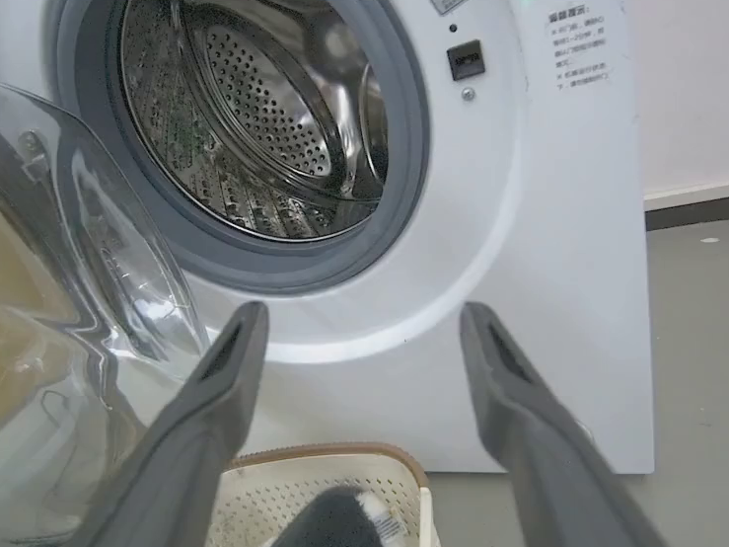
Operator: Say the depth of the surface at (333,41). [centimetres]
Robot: 71.0 cm
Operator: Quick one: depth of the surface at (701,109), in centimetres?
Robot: 74.6 cm
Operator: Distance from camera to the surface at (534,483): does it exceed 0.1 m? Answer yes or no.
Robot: no
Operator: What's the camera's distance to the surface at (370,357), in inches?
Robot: 19.6 in
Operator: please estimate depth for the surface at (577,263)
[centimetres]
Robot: 37.9 cm
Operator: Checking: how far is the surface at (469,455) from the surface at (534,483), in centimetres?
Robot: 52.4 cm
